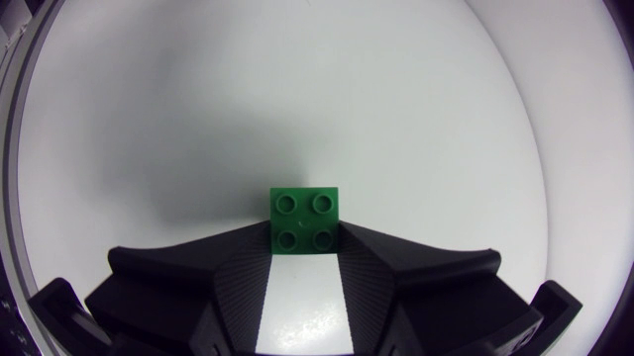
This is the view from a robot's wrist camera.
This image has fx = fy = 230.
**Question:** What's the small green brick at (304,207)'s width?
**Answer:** 3.1 centimeters

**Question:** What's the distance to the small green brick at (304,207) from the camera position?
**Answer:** 10.3 centimeters

